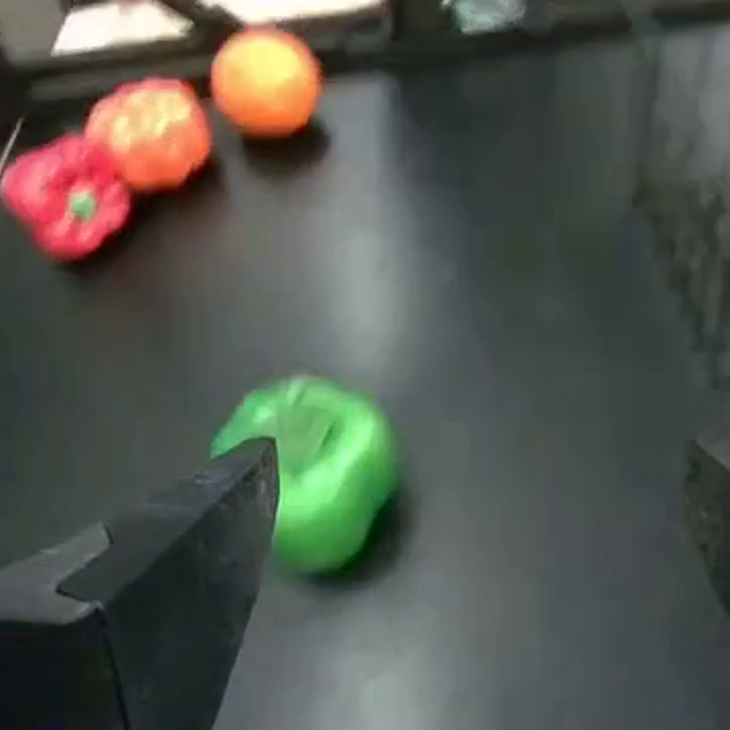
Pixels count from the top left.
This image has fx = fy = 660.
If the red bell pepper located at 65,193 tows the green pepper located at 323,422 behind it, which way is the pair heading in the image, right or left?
left
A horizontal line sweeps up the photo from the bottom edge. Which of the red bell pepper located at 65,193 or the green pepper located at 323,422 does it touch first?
the green pepper
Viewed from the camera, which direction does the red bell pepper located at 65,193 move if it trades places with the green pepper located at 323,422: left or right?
right
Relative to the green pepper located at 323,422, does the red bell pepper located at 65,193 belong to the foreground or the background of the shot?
the background
